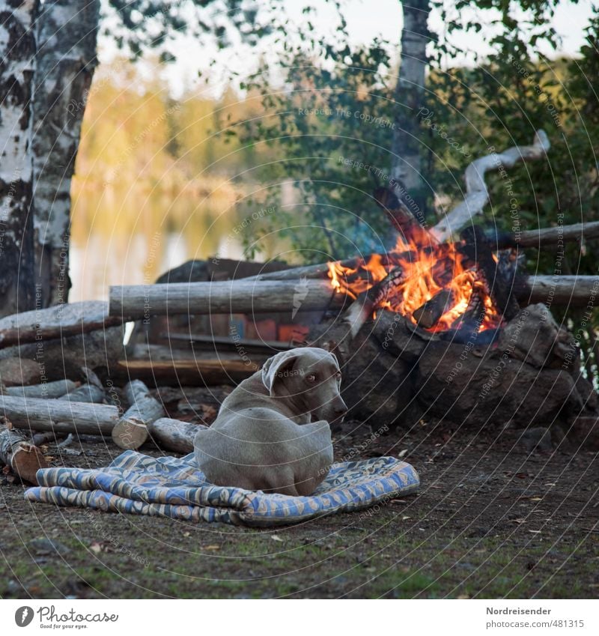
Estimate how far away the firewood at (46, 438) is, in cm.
949.2
